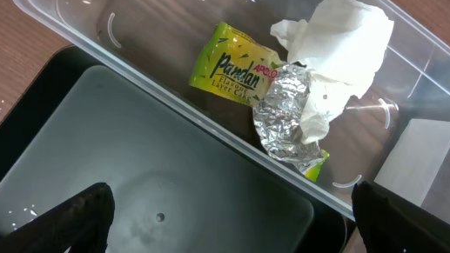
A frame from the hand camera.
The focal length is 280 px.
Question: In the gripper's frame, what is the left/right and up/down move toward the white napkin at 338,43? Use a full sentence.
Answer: You point straight at the white napkin at 338,43 after moving 75mm to the right and 18mm up.

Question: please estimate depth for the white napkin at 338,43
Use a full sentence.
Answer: The camera's distance to the white napkin at 338,43 comes out to 203mm.

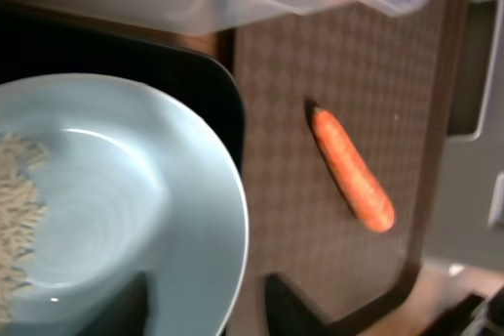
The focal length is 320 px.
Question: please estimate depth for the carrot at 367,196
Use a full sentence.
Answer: The camera's distance to the carrot at 367,196 comes out to 238mm.

